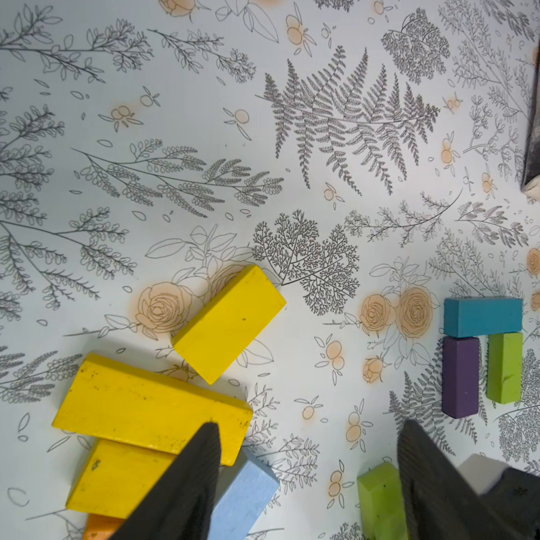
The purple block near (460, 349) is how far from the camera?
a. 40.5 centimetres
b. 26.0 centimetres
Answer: b. 26.0 centimetres
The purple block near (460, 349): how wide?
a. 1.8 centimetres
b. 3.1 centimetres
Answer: b. 3.1 centimetres
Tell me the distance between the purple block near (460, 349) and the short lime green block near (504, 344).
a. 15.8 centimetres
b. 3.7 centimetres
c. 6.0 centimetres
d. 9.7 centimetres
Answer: c. 6.0 centimetres
